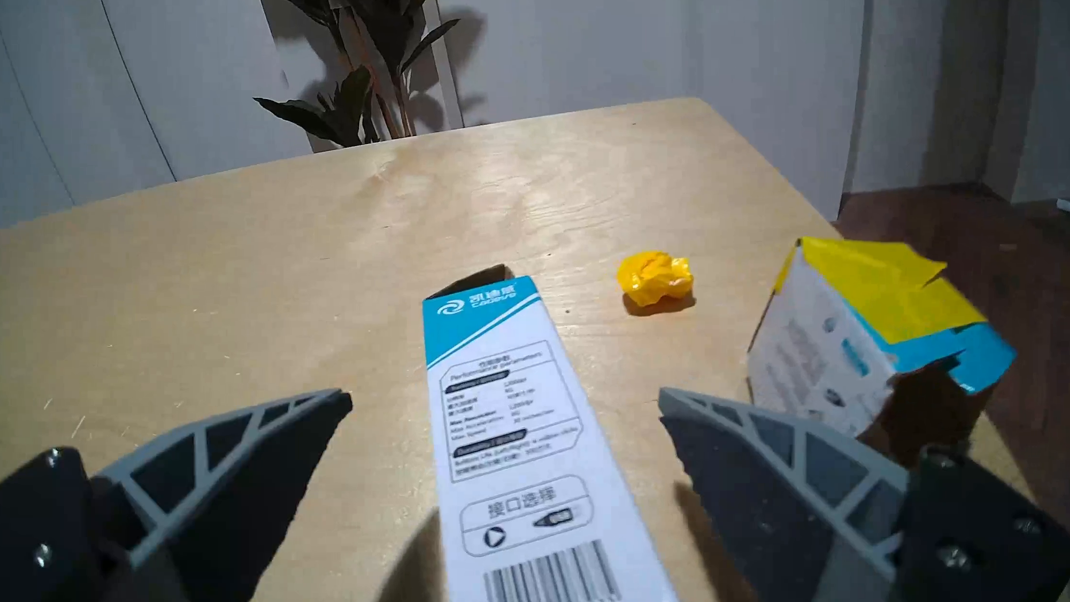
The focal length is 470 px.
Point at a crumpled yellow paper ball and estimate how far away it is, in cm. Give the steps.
Pixel: (656, 286)
Opposite edges: (619, 285), (690, 270)
Apparent size = sqrt((690 - 619)**2 + (285 - 270)**2) = 73 px
Real size ~ 3.3 cm
Depth = focal length * real size / apparent size = 470 * 3.3 / 73 = 21.2 cm
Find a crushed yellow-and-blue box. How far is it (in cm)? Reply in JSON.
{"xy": [868, 344], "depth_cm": 10.5}
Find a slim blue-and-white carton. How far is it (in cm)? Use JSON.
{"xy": [523, 471], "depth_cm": 11.3}
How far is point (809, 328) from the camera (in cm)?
12.9
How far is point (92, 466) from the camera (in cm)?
19.1
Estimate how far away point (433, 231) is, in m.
0.330
